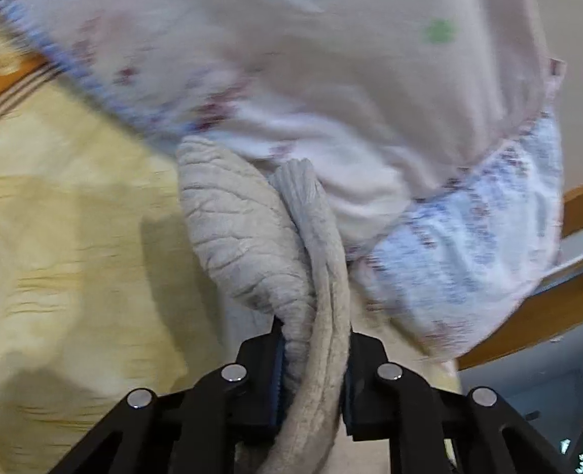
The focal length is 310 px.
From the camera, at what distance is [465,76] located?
0.192 metres

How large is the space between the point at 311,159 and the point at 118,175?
0.453 feet

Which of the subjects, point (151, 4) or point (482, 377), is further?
point (482, 377)

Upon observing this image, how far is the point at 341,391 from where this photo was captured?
8.3 centimetres

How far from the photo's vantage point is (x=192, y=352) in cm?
17.0

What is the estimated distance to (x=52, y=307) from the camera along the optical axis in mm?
115

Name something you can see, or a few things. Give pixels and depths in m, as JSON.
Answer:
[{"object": "pillow", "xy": [315, 33], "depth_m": 0.151}, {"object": "beige knit garment", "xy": [259, 251], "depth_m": 0.116}]

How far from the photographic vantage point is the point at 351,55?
166mm

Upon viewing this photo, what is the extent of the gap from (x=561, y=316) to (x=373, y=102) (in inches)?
75.83

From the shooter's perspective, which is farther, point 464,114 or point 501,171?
point 501,171

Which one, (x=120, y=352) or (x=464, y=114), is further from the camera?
(x=464, y=114)

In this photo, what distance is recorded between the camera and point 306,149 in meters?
0.225

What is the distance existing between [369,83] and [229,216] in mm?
139

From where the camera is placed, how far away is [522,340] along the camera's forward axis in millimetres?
1385

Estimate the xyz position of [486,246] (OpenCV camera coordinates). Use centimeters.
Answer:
(25.4, 1.2, 35.2)

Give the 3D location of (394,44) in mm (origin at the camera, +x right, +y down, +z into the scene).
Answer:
(63, -122, 162)

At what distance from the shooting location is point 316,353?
88 mm

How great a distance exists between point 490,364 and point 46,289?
2.090 meters
